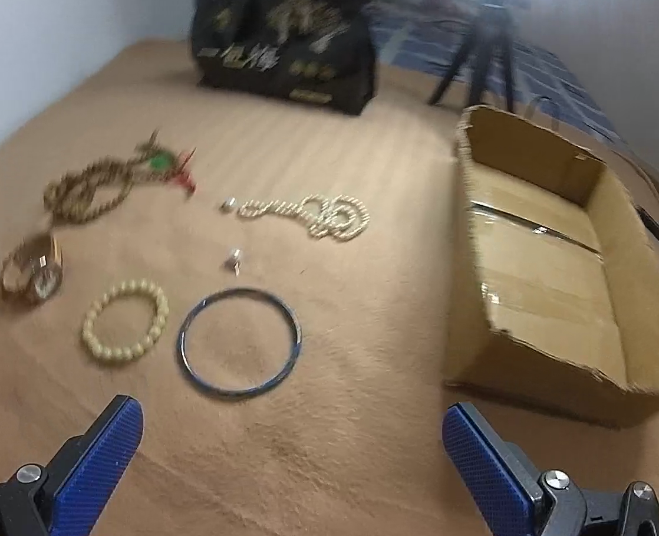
Of point (517, 67) and point (324, 150), the more distant from the viewpoint is point (517, 67).
distance from point (425, 197) to point (146, 363) is roughly 24.9 centimetres
The distance of point (239, 431) from point (291, 241) is about 13.5 centimetres.
Point (146, 363) has a depth from the camera of 18.6 centimetres.
From the viewpoint of this photo, point (291, 241) is 25.3 centimetres away.
In terms of distance to the camera, between point (185, 89) and point (425, 197) the larger belongs to point (185, 89).
Looking through the camera, point (239, 431) is about 16.8 centimetres away.
